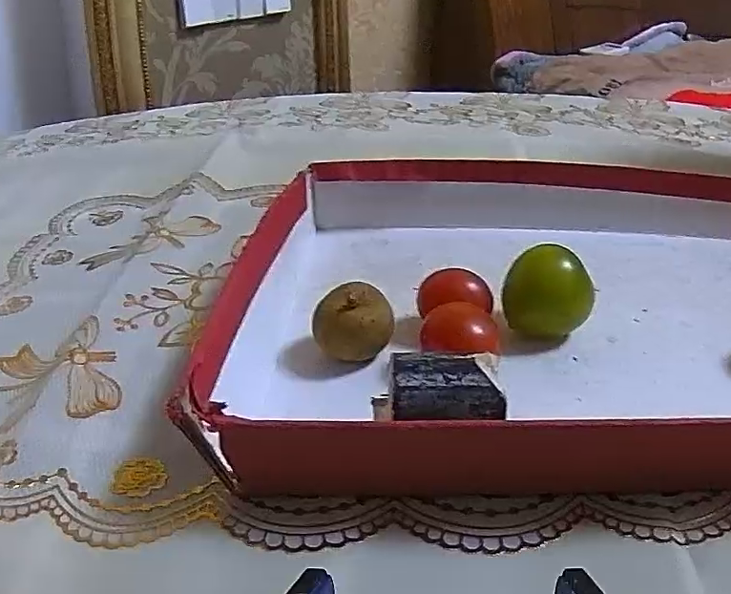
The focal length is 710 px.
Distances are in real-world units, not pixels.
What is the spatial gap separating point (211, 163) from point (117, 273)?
14.3cm

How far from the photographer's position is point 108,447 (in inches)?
8.74

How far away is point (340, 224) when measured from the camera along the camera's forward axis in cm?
35.3

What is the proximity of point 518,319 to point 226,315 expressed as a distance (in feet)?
0.342

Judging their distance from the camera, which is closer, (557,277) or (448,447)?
(448,447)

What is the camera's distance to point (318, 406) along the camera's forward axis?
0.234 meters

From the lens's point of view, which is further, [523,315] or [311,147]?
[311,147]

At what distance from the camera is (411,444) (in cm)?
17.6

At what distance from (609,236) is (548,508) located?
192 mm

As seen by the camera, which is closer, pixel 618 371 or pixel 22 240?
pixel 618 371

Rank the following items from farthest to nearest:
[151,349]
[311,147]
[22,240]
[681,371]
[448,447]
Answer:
[311,147] > [22,240] > [151,349] > [681,371] > [448,447]

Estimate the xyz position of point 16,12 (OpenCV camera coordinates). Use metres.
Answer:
(-0.474, -0.398, 0.834)

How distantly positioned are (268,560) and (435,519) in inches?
1.86

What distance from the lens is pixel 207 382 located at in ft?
0.669

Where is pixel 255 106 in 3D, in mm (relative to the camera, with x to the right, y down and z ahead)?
(-101, -174, 629)

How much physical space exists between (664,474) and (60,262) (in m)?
0.312

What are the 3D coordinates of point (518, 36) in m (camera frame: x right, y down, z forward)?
(0.263, -0.479, 1.219)

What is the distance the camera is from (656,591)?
6.33 inches

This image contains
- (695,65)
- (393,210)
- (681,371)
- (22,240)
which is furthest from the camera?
(695,65)

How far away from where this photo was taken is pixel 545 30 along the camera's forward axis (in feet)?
4.179

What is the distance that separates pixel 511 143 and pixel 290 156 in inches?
6.12

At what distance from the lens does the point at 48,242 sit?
0.385 meters

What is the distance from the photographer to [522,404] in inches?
9.12
